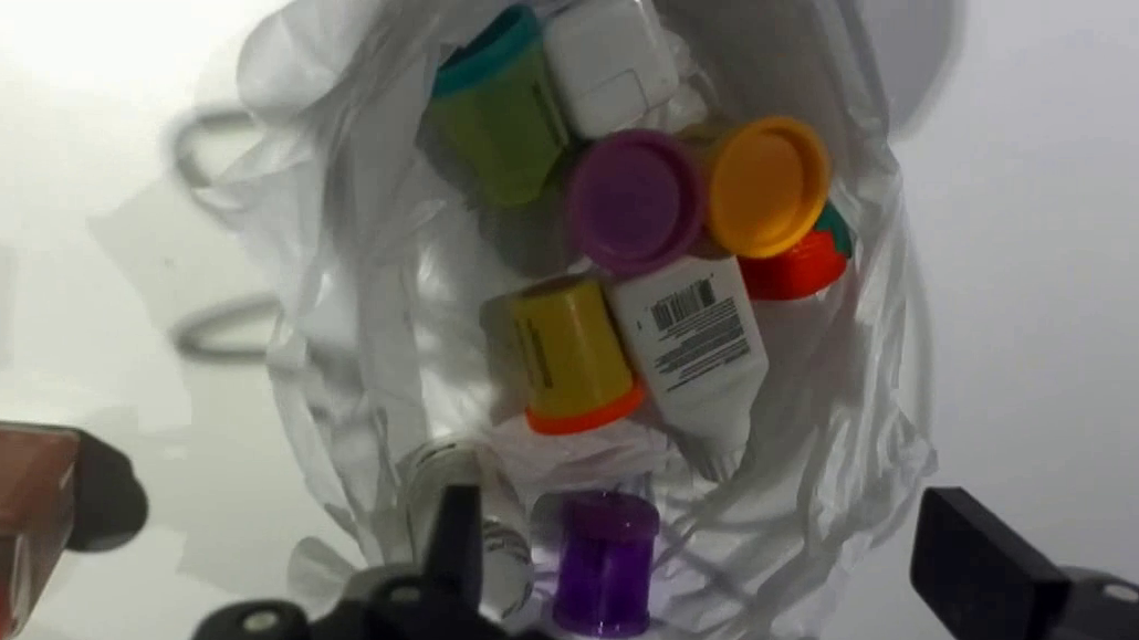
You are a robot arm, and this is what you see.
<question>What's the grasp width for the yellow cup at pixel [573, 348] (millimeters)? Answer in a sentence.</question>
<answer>The width of the yellow cup at pixel [573, 348] is 41 mm.</answer>
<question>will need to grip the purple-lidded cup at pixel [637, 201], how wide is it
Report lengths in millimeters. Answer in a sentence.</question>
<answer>To grasp the purple-lidded cup at pixel [637, 201], the gripper must open about 49 mm.</answer>
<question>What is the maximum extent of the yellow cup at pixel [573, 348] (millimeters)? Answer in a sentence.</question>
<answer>In real life, the yellow cup at pixel [573, 348] is about 61 mm long.</answer>
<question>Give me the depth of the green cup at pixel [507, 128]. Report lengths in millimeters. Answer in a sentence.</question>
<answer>The camera is separated from the green cup at pixel [507, 128] by 282 mm.</answer>
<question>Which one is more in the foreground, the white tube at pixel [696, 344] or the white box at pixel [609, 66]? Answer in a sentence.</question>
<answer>Weighing the white tube at pixel [696, 344] against the white box at pixel [609, 66] for camera distance, the nearer is the white box.</answer>
